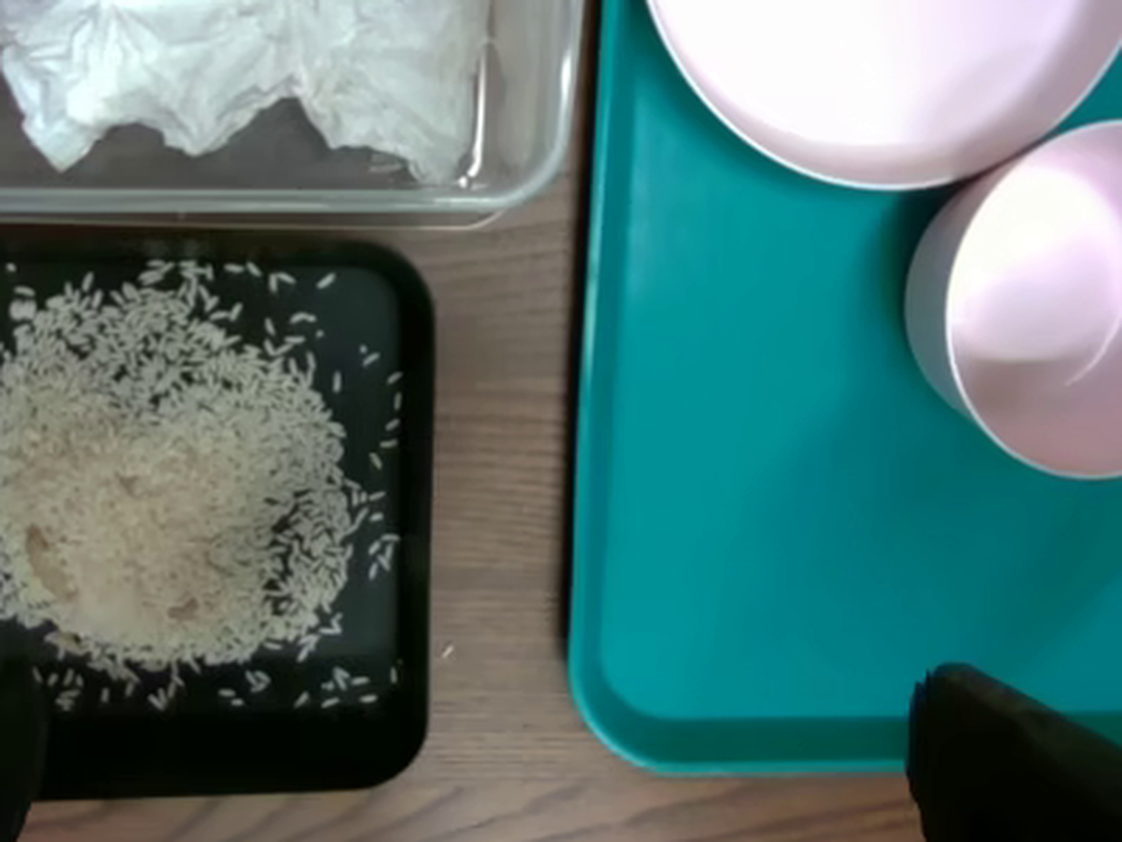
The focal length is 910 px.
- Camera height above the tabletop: 32.7 centimetres
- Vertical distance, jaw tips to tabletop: 23.9 centimetres
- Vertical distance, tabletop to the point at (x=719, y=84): 0.0 centimetres
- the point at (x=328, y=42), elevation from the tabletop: 1.9 centimetres
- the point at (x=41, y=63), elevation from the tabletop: 2.6 centimetres
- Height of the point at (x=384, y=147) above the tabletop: 2.1 centimetres
